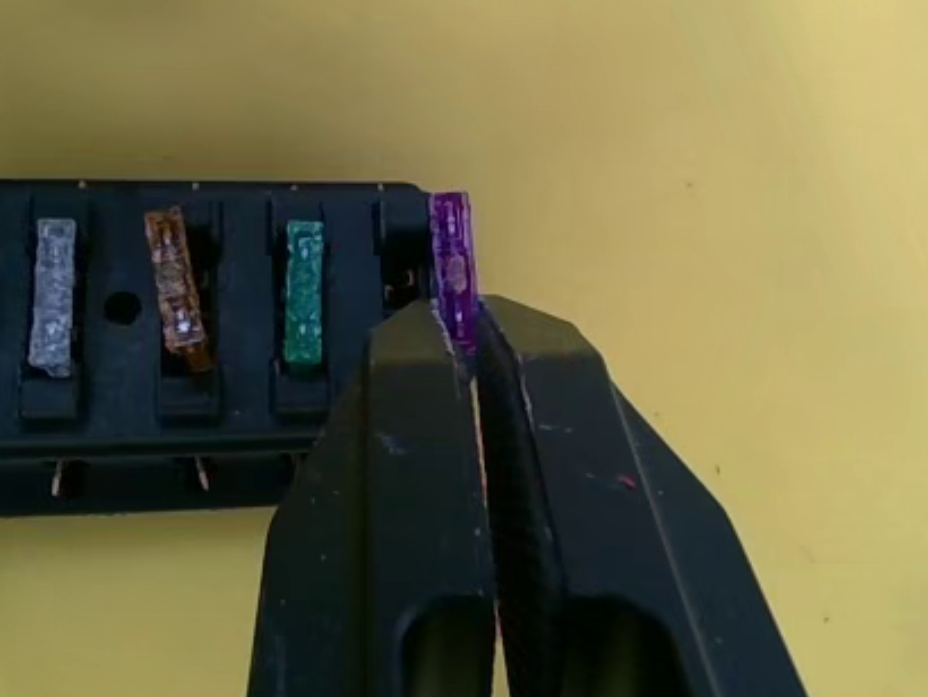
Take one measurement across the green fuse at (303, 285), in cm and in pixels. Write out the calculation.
Physical size ≈ 2.0 cm
Endpoints: (303, 222), (303, 367)
Size in the image = 367 - 222 = 145 px
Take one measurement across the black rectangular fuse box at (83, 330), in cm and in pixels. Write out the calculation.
Physical size ≈ 4.6 cm
Endpoints: (83, 182), (83, 512)
Size in the image = 512 - 182 = 330 px
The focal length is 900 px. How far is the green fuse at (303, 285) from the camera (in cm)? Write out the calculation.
Distance from the camera = focal length * physical size / size in the image = 900 * 2.0 / 145 = 12.4 cm
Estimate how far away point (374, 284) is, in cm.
12.3
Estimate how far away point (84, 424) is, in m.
0.11
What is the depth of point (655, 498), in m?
0.07
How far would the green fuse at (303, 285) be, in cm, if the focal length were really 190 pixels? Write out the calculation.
Distance from the camera = focal length * physical size / size in the image = 190 * 2.0 / 145 = 2.6 cm
